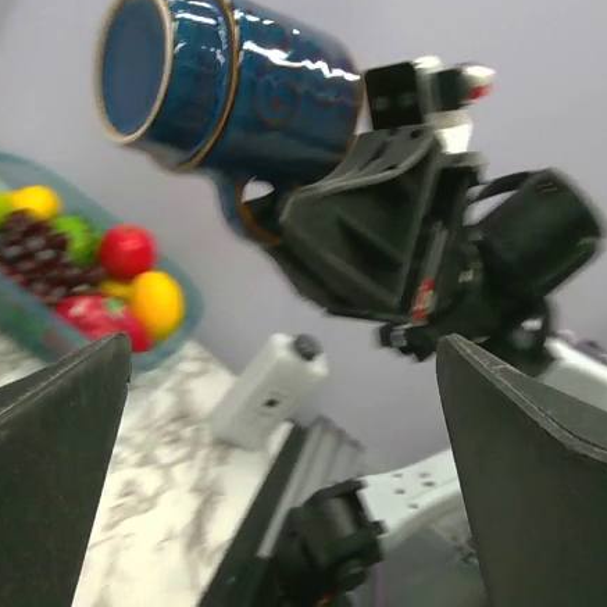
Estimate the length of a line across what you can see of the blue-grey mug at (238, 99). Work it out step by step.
True span ≈ 9.4 cm
Endpoints: (111, 7), (332, 168)
Span in the image = √((332 − 111)² + (168 − 7)²) = 273 px
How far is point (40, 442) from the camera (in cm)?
10.1
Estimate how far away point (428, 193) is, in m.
0.27
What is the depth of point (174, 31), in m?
0.16
